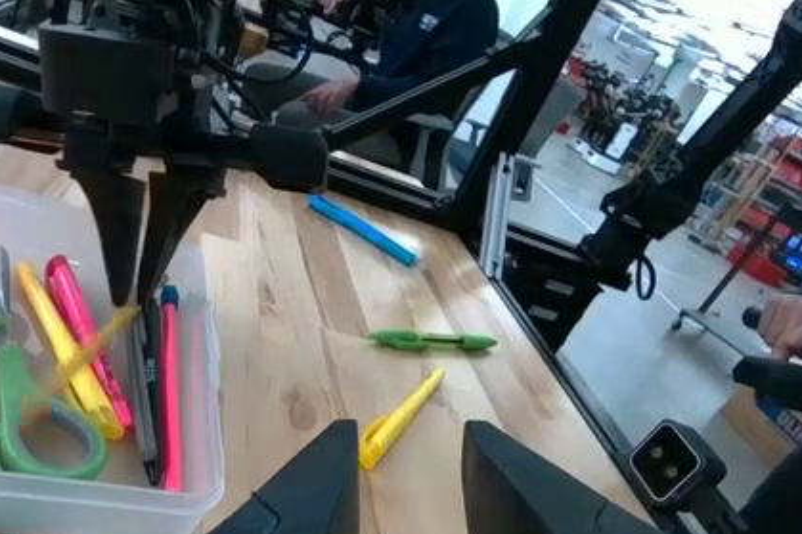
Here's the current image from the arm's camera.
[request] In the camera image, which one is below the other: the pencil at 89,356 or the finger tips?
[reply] the finger tips
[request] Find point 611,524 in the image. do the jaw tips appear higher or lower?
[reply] higher
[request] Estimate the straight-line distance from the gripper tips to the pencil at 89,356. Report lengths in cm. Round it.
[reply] 24 centimeters
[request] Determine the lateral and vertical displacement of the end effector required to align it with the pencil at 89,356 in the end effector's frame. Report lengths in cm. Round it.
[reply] left 15 centimeters, then down 5 centimeters
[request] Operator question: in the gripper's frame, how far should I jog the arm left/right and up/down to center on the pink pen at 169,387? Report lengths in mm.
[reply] left 110 millimeters, then down 73 millimeters
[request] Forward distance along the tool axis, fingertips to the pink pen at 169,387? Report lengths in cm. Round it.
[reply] 20 centimeters
